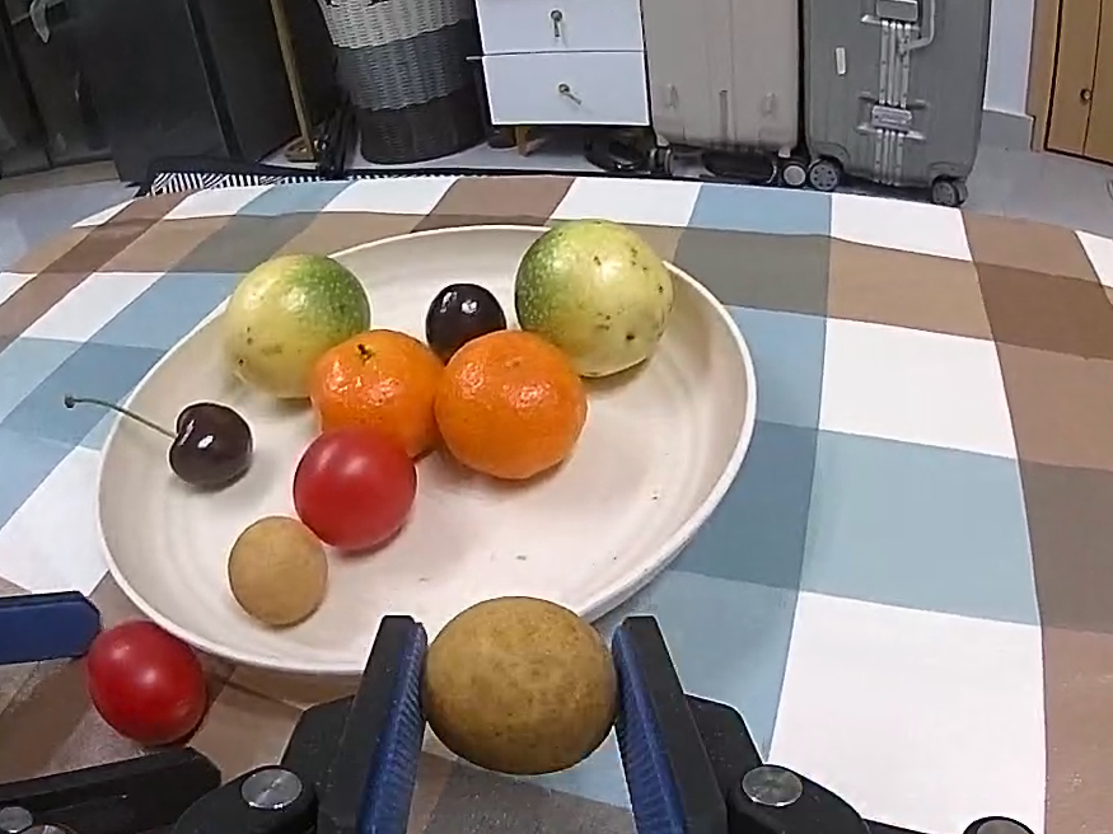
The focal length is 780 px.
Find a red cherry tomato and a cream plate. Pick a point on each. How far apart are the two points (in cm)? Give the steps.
Red cherry tomato: at (355, 481), depth ~ 19.8 cm
Cream plate: at (595, 526), depth ~ 21.3 cm
Difference in the image plane ~ 6.5 cm
Depth difference = 21.3 - 19.8 = 1.5 cm
Total distance = sqrt(difference in the image plane**2 + depth difference**2) = sqrt(6.5**2 + 1.5**2) = 6.7 cm
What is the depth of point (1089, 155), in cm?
155.5
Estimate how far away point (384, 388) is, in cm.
22.2
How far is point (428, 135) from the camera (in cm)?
176.5
